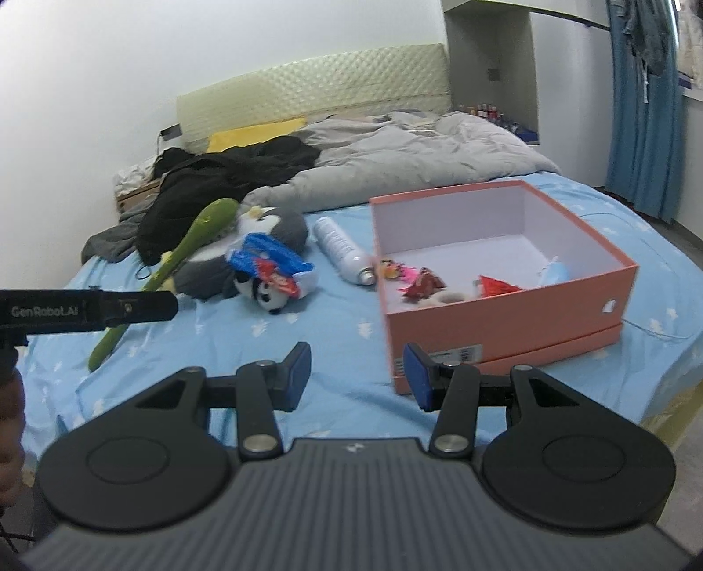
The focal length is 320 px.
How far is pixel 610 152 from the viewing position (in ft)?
5.644

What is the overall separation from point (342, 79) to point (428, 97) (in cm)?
56.5

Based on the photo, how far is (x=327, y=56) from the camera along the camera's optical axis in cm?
172.7

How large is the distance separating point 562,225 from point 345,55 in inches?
73.16

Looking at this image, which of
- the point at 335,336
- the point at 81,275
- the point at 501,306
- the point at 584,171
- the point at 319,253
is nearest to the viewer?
the point at 501,306

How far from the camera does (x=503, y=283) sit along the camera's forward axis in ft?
1.364

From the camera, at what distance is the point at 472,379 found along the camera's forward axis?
0.083 m

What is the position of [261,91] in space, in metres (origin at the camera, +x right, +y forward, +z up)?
(-0.609, 1.792, 1.146)

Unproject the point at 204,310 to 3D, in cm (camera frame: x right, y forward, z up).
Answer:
(-27.5, 53.8, -7.1)

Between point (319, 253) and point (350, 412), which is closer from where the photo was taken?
point (350, 412)

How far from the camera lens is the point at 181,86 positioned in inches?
68.73

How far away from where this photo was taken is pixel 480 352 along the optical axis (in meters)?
0.318

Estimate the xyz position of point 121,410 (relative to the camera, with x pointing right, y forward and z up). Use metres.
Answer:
(-0.055, 0.056, -0.032)

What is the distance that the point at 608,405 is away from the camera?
0.877ft

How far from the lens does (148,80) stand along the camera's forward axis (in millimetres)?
1658

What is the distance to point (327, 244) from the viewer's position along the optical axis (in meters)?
0.620

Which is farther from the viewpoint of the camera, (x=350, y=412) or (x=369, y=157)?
(x=369, y=157)

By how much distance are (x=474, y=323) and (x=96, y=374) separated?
0.601 metres

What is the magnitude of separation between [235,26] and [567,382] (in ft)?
7.912

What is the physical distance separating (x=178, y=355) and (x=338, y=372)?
0.271 m

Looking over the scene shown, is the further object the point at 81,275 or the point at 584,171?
the point at 584,171

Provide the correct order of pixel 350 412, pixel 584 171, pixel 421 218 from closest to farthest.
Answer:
pixel 350 412, pixel 421 218, pixel 584 171

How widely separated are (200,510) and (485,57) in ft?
8.083
